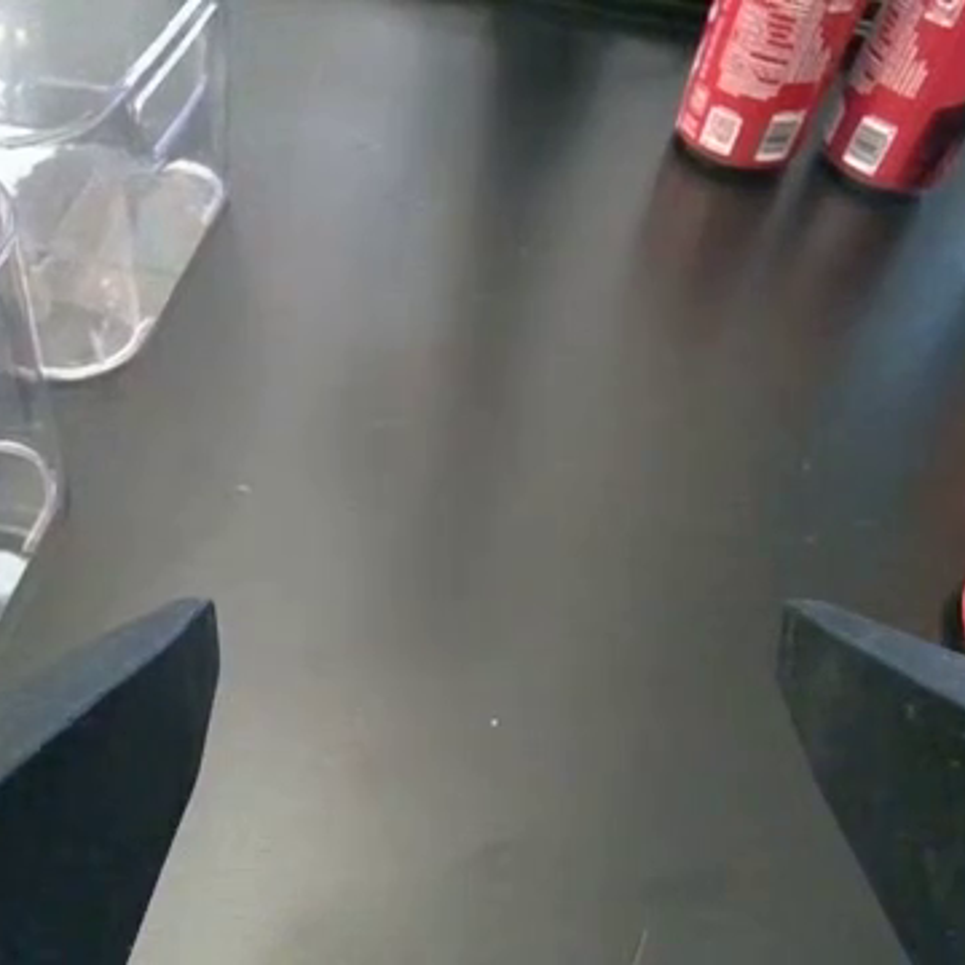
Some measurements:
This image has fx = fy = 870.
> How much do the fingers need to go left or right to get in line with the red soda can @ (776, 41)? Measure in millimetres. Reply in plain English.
The left-right offset of the red soda can @ (776, 41) with respect to the end effector is 141 mm to the right.
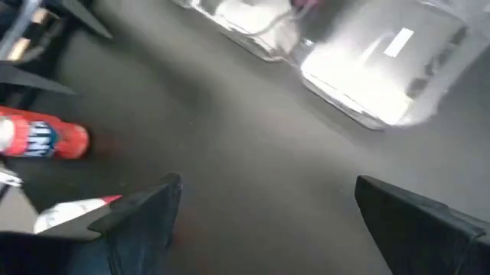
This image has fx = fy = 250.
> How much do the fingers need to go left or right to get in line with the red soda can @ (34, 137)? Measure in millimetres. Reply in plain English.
The left-right offset of the red soda can @ (34, 137) with respect to the end effector is 339 mm to the left.
